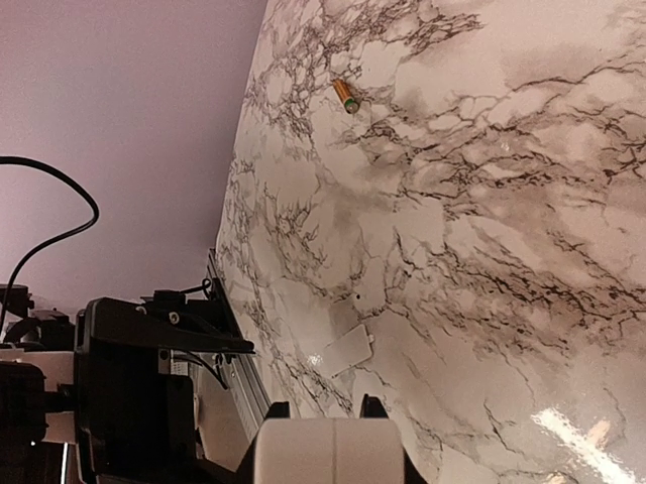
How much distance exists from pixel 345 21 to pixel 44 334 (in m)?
0.381

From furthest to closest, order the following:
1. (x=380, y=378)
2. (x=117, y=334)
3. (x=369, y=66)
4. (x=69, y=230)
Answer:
(x=69, y=230) > (x=369, y=66) > (x=380, y=378) > (x=117, y=334)

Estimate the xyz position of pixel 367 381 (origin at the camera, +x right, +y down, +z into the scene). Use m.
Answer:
(0.036, 0.096, 0.221)

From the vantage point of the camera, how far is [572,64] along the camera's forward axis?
4.17 inches

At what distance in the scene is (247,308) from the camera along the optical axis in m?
0.480

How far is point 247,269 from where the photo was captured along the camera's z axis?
1.601 ft

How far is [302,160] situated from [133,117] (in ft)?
1.545

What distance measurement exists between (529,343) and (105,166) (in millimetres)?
746

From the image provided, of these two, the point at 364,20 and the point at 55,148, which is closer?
the point at 364,20

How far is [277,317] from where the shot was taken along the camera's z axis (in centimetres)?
37.8

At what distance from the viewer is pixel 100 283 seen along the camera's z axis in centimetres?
69.3

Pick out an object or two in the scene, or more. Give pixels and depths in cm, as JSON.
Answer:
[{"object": "loose battery", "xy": [346, 96], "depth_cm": 26.1}, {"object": "white cover plate", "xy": [346, 350], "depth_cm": 24.5}]

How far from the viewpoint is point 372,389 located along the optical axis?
21.5 cm

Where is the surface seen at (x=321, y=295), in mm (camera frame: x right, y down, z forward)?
(6, 47, 290)

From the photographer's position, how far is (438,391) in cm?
16.5

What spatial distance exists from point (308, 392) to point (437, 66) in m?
0.280

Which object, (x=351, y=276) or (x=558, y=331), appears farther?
(x=351, y=276)

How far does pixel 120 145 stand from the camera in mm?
619
